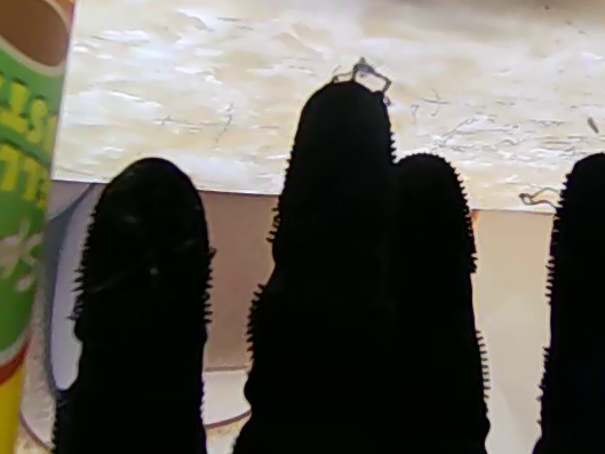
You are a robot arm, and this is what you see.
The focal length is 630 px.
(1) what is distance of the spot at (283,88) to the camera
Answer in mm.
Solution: 216 millimetres
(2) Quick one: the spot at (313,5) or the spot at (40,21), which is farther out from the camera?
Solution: The spot at (313,5)
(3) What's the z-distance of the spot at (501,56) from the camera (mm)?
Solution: 183 millimetres
